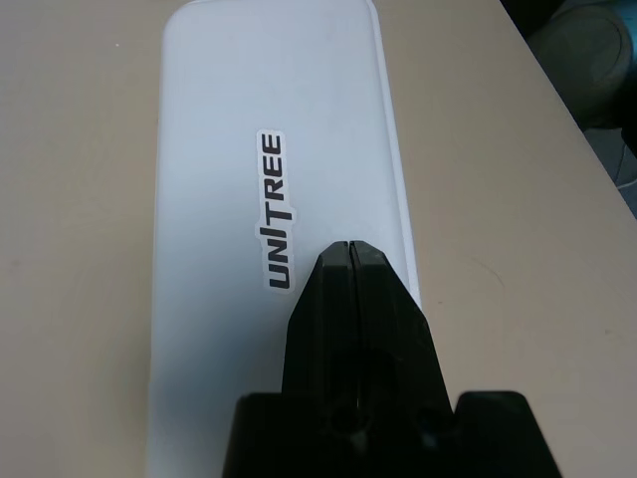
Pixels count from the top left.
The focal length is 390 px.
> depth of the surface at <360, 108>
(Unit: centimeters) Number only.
14.7
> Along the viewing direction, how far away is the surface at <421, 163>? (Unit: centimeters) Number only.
15.7
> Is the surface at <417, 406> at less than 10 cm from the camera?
yes
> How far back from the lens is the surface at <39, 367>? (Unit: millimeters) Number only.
111
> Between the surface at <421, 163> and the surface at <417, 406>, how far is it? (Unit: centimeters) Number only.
11.2
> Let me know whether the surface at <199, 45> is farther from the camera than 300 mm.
no
